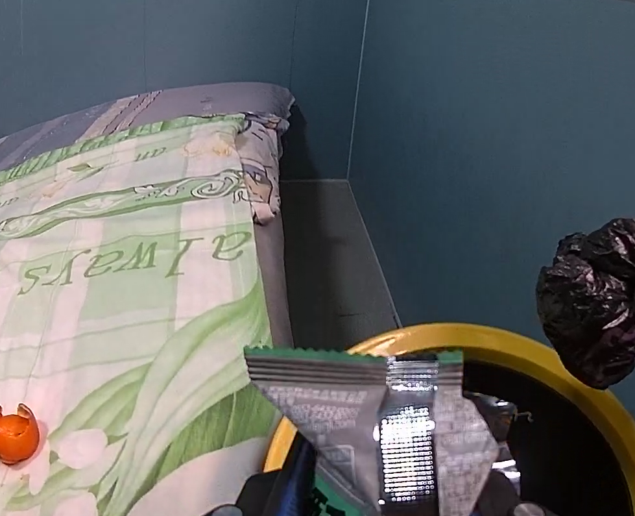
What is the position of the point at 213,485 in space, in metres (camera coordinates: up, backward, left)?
(-0.158, -0.248, 0.081)

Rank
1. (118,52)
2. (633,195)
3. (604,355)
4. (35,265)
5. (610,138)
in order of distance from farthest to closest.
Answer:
(118,52)
(35,265)
(610,138)
(633,195)
(604,355)

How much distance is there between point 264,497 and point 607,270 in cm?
14.6

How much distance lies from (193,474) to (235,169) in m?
0.523

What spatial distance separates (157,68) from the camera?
141.5 centimetres

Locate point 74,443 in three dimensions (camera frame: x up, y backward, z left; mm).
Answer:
(-141, -268, 216)

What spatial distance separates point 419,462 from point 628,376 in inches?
14.10

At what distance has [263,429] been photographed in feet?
0.967

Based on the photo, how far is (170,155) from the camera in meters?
0.728

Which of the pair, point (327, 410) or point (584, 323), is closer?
point (327, 410)

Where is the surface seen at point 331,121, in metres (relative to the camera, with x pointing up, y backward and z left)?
(0.588, -1.647, -0.043)

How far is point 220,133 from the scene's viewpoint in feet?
2.466

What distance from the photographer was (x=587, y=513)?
21.0 centimetres

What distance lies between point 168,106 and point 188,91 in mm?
238

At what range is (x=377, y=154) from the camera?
128.8 centimetres

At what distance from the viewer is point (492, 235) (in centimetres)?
58.2

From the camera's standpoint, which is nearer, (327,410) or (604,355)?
(327,410)

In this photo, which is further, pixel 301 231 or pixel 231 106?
pixel 301 231

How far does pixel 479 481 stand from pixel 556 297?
8.9cm

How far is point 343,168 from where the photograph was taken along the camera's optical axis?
1775 millimetres

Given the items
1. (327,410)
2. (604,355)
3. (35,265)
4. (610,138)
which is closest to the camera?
(327,410)

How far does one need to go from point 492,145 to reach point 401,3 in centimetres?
70.4

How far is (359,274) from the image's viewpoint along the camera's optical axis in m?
1.234
